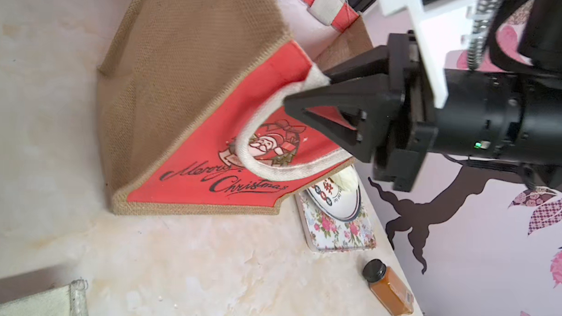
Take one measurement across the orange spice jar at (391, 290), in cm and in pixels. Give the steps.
Real span ≈ 11.7 cm
Edges: (368, 262), (409, 313)
Span in pixels = √((409 − 368)² + (313 − 262)²) = 65 px
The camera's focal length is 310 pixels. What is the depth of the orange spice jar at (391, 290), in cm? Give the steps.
Depth = focal length × real span ÷ span in pixels = 310 × 11.7 ÷ 65 = 55.8 cm
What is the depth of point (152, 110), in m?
0.280
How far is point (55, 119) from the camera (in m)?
0.319
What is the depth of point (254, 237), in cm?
44.4
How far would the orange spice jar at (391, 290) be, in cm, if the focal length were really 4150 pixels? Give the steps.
Depth = focal length × real span ÷ span in pixels = 4150 × 11.7 ÷ 65 = 747.0 cm
